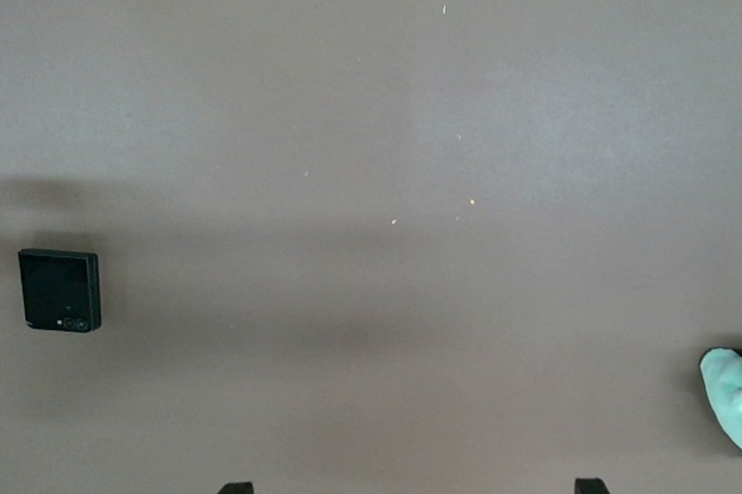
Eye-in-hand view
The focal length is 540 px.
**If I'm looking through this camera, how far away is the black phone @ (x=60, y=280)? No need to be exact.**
About 55 cm.

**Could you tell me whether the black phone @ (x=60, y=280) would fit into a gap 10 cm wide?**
yes

